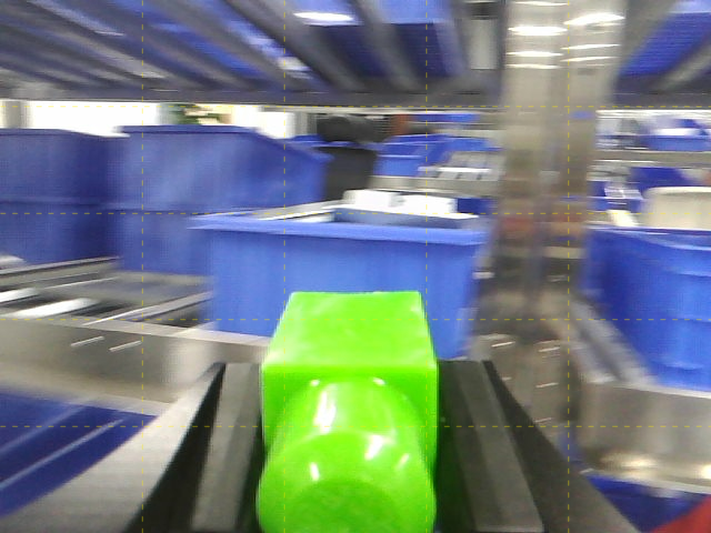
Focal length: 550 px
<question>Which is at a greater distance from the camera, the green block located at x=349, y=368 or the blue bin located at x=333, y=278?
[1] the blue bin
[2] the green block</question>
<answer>1</answer>
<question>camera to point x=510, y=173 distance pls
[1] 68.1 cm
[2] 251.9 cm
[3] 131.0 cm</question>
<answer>1</answer>
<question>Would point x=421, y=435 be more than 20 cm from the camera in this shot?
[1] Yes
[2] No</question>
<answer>2</answer>
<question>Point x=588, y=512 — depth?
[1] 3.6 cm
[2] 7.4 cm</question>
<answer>2</answer>
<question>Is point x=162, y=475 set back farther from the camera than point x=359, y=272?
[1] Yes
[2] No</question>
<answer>2</answer>
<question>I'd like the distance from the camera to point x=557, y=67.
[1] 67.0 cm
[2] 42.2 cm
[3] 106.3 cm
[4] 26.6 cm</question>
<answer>1</answer>
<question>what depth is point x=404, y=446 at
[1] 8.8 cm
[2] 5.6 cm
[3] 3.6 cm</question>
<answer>1</answer>
